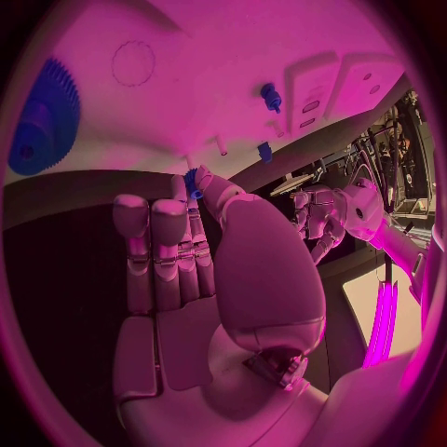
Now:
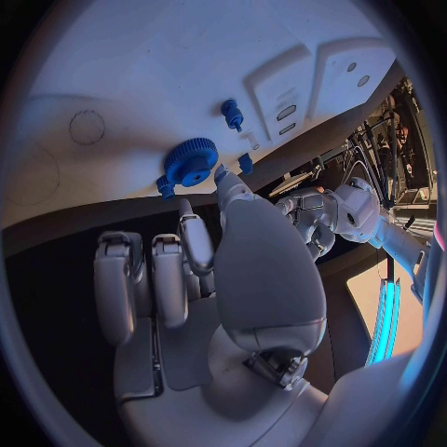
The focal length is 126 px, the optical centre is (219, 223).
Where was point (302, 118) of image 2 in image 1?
[320, 115]
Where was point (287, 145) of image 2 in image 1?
[301, 141]
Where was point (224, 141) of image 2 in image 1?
[252, 125]
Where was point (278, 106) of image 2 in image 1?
[307, 99]
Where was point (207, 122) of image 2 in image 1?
[245, 100]
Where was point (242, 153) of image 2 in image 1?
[263, 141]
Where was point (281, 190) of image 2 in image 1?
[282, 190]
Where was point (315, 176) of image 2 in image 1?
[316, 178]
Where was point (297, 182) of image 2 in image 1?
[299, 183]
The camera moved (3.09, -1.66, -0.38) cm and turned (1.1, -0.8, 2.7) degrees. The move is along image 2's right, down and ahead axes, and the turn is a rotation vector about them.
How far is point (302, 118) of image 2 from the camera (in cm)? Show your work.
Same point in image 1: (320, 115)
Lens distortion: too large to triangulate
Depth ≈ 12.4 cm
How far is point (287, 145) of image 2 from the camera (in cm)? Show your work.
Same point in image 1: (301, 141)
Lens distortion: too large to triangulate
Depth ≈ 21.4 cm
